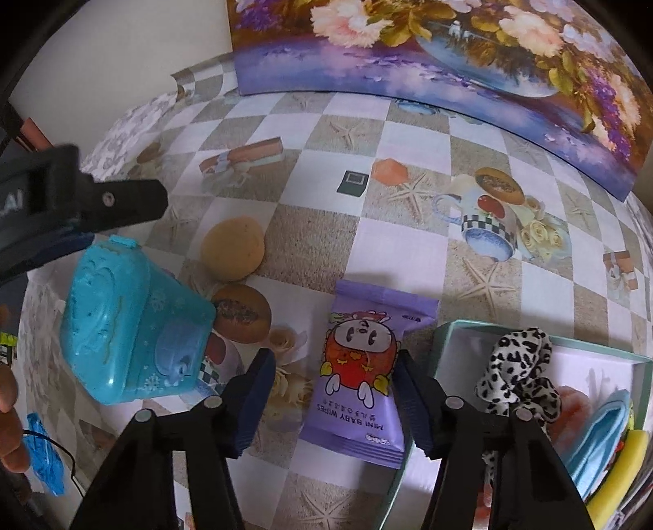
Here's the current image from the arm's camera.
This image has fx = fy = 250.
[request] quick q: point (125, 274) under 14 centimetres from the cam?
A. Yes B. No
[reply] A. Yes
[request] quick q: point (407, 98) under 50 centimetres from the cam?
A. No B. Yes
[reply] B. Yes
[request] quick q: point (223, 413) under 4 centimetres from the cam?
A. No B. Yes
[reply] A. No
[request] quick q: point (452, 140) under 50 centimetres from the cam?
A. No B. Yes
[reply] B. Yes
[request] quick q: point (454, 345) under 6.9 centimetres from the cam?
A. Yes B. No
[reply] B. No
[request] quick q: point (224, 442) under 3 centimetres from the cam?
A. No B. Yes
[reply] A. No
